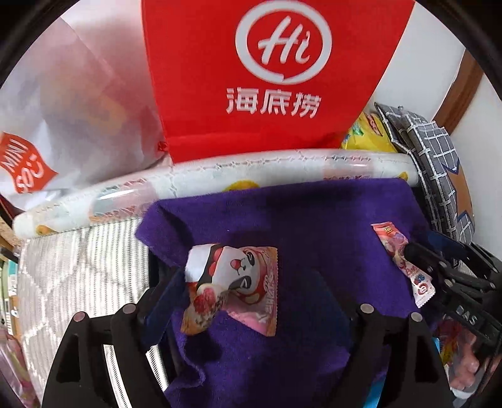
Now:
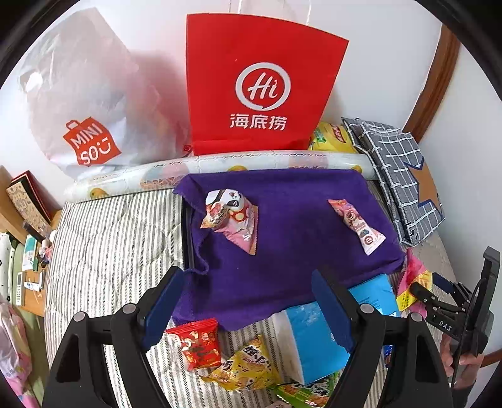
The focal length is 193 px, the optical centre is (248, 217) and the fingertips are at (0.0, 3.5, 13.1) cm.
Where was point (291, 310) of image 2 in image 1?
out of view
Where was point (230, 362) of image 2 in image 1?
out of view
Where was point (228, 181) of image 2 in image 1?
[227, 208]
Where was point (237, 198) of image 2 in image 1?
[247, 271]
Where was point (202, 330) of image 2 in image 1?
out of view
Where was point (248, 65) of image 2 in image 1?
[258, 2]
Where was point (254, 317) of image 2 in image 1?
out of view
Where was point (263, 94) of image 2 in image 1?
[285, 55]
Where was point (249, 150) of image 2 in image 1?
[260, 150]
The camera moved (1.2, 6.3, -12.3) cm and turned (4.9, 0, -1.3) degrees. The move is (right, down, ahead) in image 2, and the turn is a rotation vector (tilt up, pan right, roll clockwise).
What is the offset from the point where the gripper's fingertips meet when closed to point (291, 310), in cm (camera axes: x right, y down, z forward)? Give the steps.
Same point in image 1: out of view, so can't triangulate
Depth by eye ≈ 17.2 cm
Right of the camera ≈ 4.4 cm
Down from the camera ≈ 9.3 cm
Offset = (right, down, depth) - fingertips = (4.4, 9.3, 17.2) - (0.0, 3.5, 13.1) = (4.4, 5.8, 4.1) cm
Between the fingers? no
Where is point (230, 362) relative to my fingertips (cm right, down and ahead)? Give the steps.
Same point in image 1: out of view, so can't triangulate
Depth by eye ≈ 15.7 cm
Right of the camera ≈ -1.8 cm
Down from the camera ≈ 15.0 cm
Offset = (right, down, depth) - fingertips = (-1.8, 15.0, 15.7) - (0.0, 3.5, 13.1) = (-1.8, 11.5, 2.6) cm
Between the fingers? no
